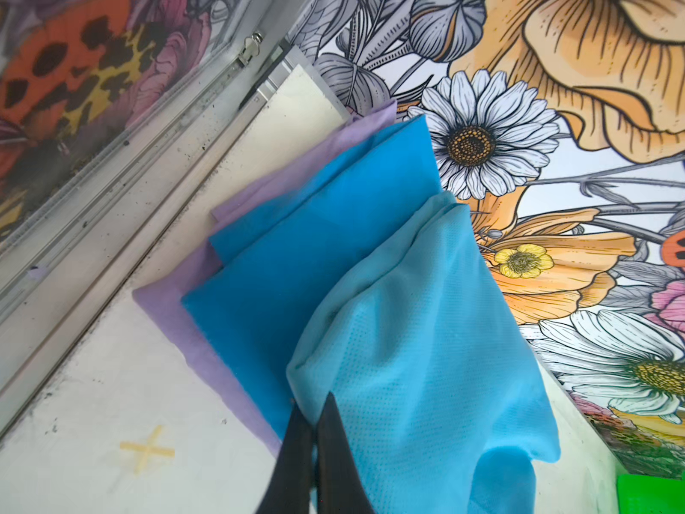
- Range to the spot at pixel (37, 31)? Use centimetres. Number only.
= 6.6
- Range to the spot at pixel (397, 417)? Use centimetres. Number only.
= 12.1
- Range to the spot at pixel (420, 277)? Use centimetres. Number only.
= 15.3
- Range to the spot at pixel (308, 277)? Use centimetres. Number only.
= 14.5
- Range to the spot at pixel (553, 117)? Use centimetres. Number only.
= 23.9
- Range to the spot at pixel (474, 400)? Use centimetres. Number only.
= 16.1
